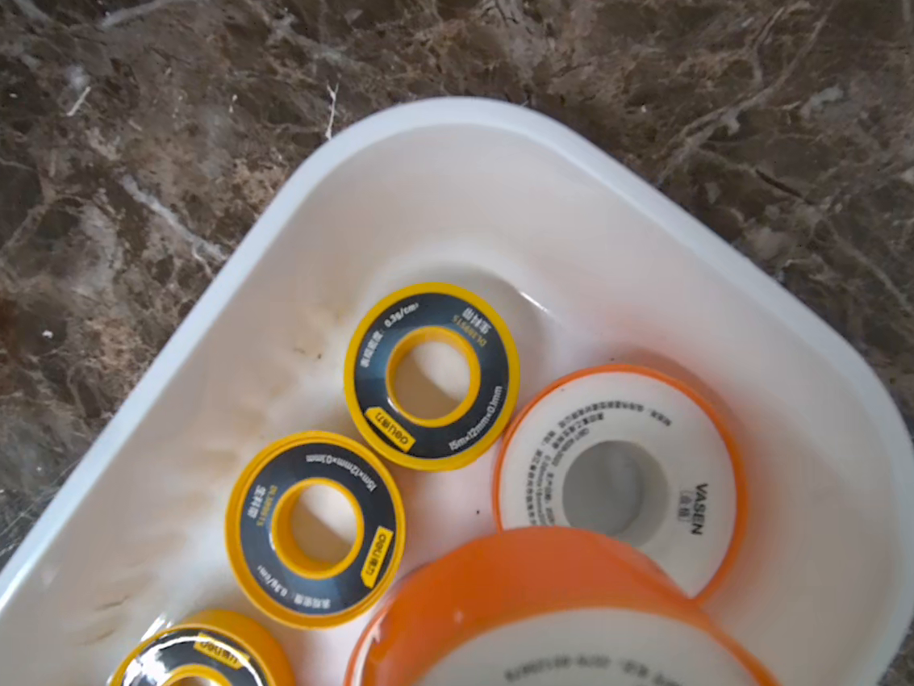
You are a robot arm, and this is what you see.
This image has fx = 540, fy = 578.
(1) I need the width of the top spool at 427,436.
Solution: 2.1 in
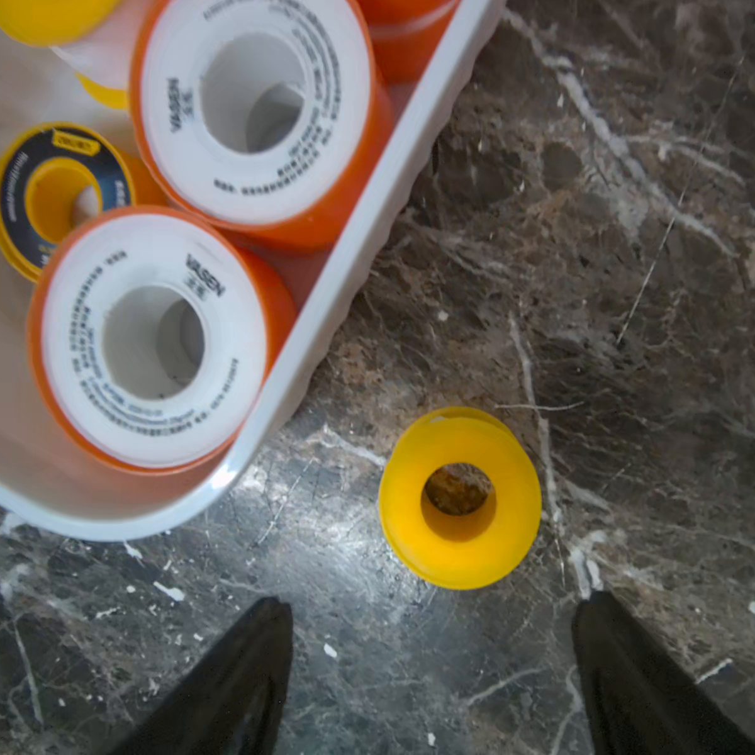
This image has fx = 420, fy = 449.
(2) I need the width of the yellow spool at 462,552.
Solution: 2.3 in
